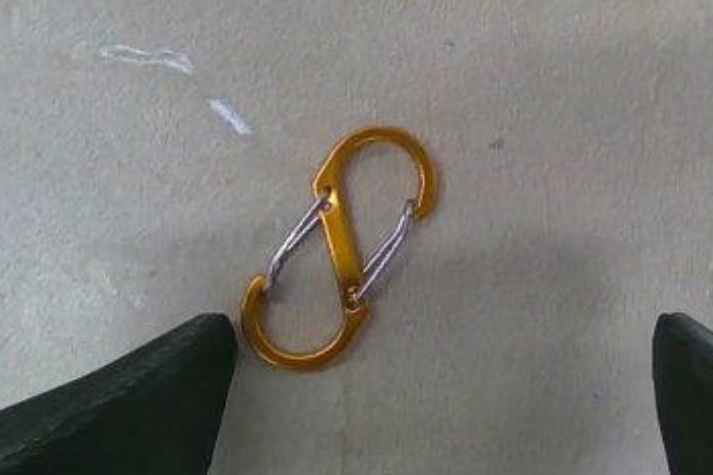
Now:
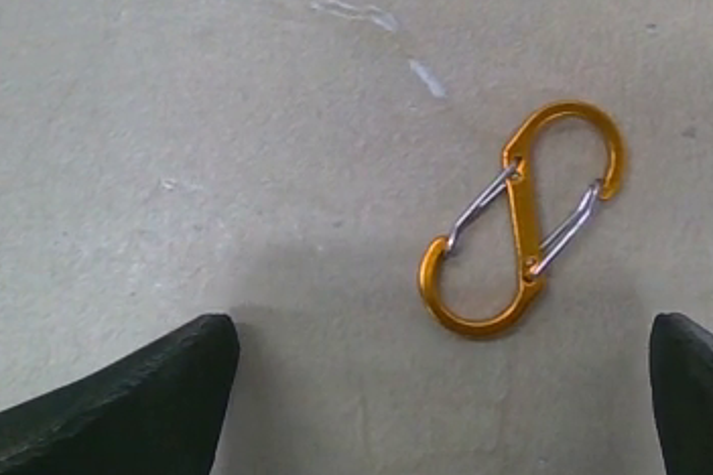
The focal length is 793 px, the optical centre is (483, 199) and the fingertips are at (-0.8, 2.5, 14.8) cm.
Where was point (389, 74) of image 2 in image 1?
[189, 116]
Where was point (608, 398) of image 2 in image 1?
[446, 411]
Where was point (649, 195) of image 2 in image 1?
[464, 209]
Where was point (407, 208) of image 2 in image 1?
[223, 249]
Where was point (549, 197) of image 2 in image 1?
[365, 222]
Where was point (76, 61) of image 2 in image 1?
out of view
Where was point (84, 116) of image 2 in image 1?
out of view
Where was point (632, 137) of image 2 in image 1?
[442, 154]
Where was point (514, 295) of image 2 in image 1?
[341, 323]
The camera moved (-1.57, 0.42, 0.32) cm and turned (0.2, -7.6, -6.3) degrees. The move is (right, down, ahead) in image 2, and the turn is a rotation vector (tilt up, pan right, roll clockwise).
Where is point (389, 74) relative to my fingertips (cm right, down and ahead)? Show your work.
Match in image 1: (189, 116)
Lens distortion: small
With the camera's turn undone = (189, 116) rotated by (-0.2, 7.6, 6.3) degrees = (314, 97)
Disparity in x = 314 - 389 = -75 px
Pixels from centre = 314 - 483 = -169 px
Depth = (focal length * move right - pixels from centre * move ahead) / disparity = (793 * (-1.57) - (-169) * 0.32) / (-75) = (-1245.01 - (-54.08)) / (-75) = -1190.93 / (-75) = 15.9 cm
Right of the camera = (x - centre x) * depth / focal length = (389 - 483) * 15.9 / 793 = -1.9 cm
Down from the camera = (y - centre y) * depth / focal length = (74 - 199) * 15.9 / 793 = -2.5 cm
Offset = (right, down, depth) - fingertips = (-1.9, -2.5, 15.9) - (-0.8, 2.5, 14.8) = (-1.1, -5.0, 1.1) cm
Between the fingers? no
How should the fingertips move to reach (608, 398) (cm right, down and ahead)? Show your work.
Match in image 1: (446, 411)
Lens distortion: small
With the camera's turn undone = (446, 411) rotated by (-0.2, 7.6, 6.3) degrees = (528, 415)
Disparity in x = 528 - 608 = -80 px
Pixels from centre = 528 - 483 = 45 px
Depth = (focal length * move right - pixels from centre * move ahead) / disparity = (793 * (-1.57) - 45 * 0.32) / (-80) = (-1245.01 - 14.4) / (-80) = -1259.41 / (-80) = 15.7 cm
Right of the camera = (x - centre x) * depth / focal length = (608 - 483) * 15.7 / 793 = 2.5 cm
Down from the camera = (y - centre y) * depth / focal length = (398 - 199) * 15.7 / 793 = 3.9 cm
Offset = (right, down, depth) - fingertips = (2.5, 3.9, 15.7) - (-0.8, 2.5, 14.8) = (3.3, 1.4, 0.9) cm
Between the fingers? maybe
